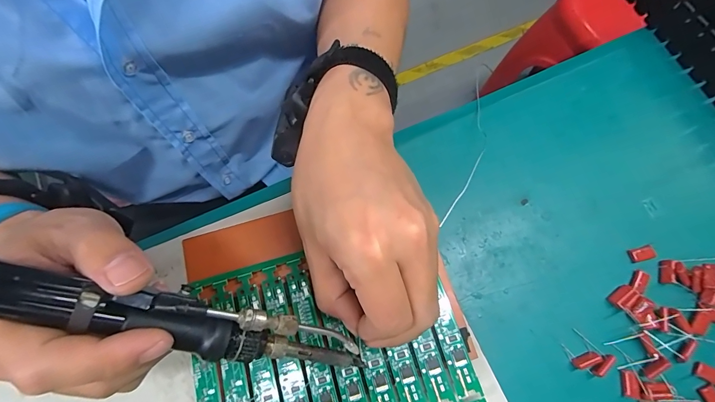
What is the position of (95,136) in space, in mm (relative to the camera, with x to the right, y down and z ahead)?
(-215, -53, 301)

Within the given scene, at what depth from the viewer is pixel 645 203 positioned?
268 mm

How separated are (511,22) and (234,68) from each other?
1.705m

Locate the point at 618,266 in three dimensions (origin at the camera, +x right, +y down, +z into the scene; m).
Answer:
(0.182, 0.046, 0.256)

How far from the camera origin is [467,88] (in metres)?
1.206

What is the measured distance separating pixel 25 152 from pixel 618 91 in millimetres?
468

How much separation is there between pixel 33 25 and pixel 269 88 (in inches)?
7.19

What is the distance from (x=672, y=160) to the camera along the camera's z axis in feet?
0.920

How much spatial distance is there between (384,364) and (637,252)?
19.2cm

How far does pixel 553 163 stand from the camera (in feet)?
0.922

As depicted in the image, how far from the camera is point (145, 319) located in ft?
0.546

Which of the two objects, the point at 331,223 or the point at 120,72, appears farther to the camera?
the point at 120,72

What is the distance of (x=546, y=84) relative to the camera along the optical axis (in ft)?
0.992

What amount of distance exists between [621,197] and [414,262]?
0.193m

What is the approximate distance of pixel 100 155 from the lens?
31.7 cm

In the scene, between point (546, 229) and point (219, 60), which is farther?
point (219, 60)

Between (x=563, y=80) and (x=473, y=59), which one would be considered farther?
(x=473, y=59)

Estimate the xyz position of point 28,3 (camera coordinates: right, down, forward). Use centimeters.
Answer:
(-17.7, -10.6, 19.7)

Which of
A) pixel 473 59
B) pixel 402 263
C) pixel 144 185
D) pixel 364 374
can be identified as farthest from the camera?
pixel 473 59

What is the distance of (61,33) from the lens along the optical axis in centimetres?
21.8

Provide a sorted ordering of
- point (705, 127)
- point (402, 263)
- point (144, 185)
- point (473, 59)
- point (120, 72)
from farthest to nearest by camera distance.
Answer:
point (473, 59)
point (144, 185)
point (705, 127)
point (120, 72)
point (402, 263)

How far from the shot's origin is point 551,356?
0.789 ft

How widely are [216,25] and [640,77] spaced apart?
0.342 metres
